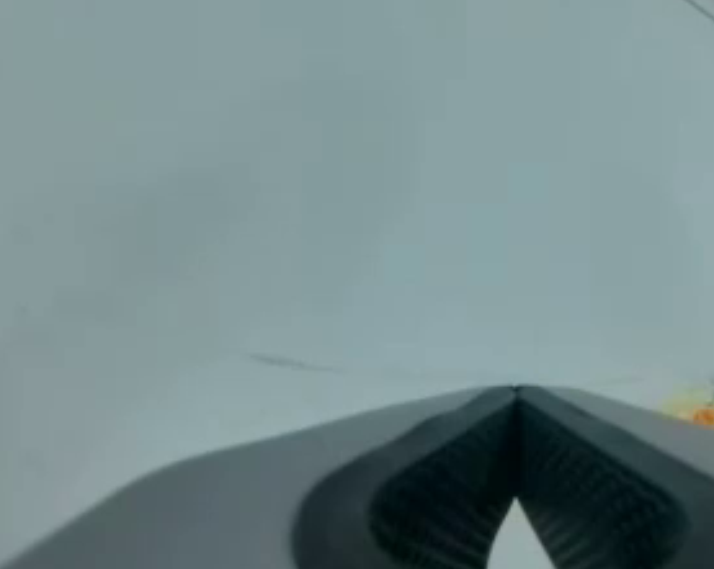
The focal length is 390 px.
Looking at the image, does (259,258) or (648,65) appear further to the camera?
(648,65)

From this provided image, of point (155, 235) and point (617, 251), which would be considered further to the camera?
point (617, 251)

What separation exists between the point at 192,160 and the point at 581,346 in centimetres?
51.6

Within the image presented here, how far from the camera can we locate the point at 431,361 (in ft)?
1.423

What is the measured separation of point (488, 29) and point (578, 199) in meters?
0.310

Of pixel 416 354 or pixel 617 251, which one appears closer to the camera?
pixel 416 354

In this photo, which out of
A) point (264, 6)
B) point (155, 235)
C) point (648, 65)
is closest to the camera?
point (155, 235)

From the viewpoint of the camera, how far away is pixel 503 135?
47.7cm

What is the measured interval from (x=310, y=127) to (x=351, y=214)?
0.383 ft

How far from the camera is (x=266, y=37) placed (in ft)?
1.496

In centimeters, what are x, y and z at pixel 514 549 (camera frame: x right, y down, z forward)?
(15.8, 32.8, 41.5)

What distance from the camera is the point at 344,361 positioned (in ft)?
1.394

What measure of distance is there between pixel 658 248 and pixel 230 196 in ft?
1.987

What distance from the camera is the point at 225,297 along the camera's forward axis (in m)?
0.420

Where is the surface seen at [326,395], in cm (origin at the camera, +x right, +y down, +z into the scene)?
(-3.4, 11.2, 41.9)

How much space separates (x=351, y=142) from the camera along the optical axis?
45.3 cm

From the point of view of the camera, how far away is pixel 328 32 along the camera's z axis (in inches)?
18.35

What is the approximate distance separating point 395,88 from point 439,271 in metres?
0.244

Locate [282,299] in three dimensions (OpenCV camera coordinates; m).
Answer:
(-0.076, 0.016, 0.426)

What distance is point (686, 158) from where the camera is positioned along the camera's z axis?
0.518 meters

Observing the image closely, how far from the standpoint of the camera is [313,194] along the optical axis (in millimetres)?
441

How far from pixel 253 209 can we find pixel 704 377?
0.699 m

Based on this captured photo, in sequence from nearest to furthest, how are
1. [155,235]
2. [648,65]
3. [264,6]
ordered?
1. [155,235]
2. [264,6]
3. [648,65]
